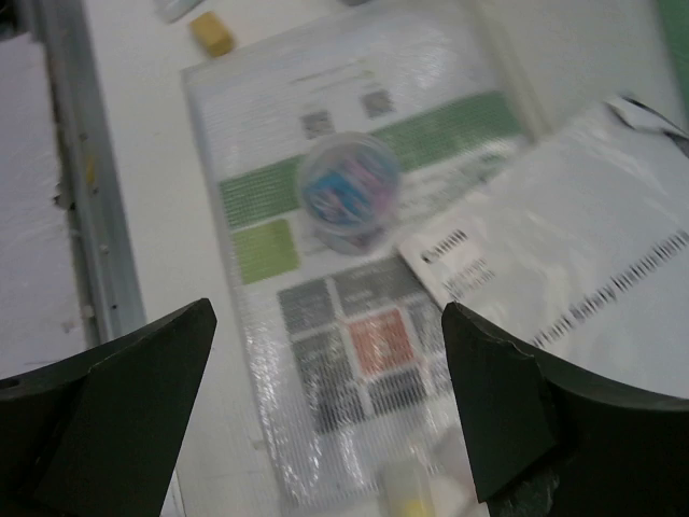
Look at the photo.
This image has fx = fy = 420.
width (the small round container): 2.8 inches
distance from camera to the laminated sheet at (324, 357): 10.3 inches
